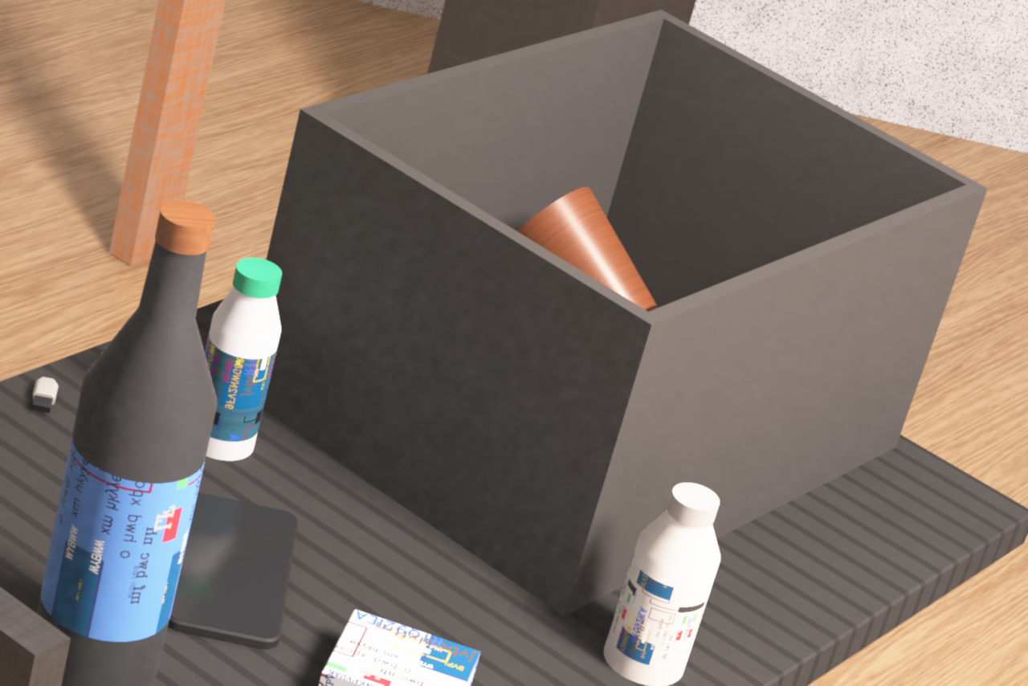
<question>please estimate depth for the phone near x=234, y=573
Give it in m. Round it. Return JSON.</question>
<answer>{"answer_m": 1.9}</answer>
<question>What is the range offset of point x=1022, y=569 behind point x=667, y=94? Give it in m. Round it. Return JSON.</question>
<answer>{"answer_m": 1.3}</answer>
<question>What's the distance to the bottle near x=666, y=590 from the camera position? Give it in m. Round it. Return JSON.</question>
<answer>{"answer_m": 1.8}</answer>
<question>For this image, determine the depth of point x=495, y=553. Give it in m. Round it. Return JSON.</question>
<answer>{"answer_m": 1.9}</answer>
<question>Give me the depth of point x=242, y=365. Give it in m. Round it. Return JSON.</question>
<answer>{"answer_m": 1.9}</answer>
